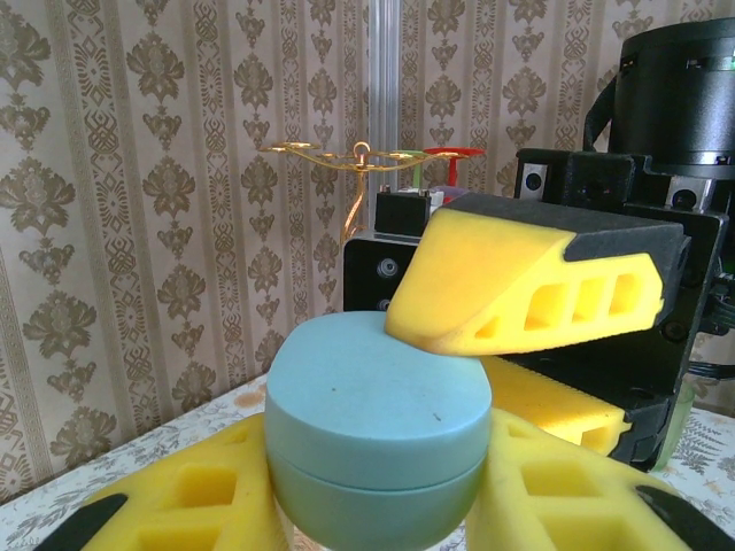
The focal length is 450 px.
Input: distance from the pale blue charging case @ [378, 426] to the spot at [312, 372]? Answer in inches.
Output: Roughly 0.7 inches.
Input: distance from the spot at [201, 336] to the spot at [292, 222]? Answer in inches.
Output: Roughly 9.0 inches.
Input: distance from the spot at [563, 397] to the spot at [319, 209]? Answer in inches.
Output: Roughly 27.1 inches.
Input: distance from the spot at [277, 170] to the spot at [334, 183]? Answer in inches.
Output: Roughly 5.4 inches.
Input: how far away is the pale blue charging case @ [378, 426] from the camera in this shot
Answer in inches.
Output: I'd estimate 2.5 inches.
Input: Looking at this photo, what's the depth of the spot at [201, 336]? Answer in inches.
Output: It's about 24.3 inches away.
Input: So which is further, the spot at [563, 397] or the spot at [292, 222]?
Output: The spot at [292, 222] lies farther out.
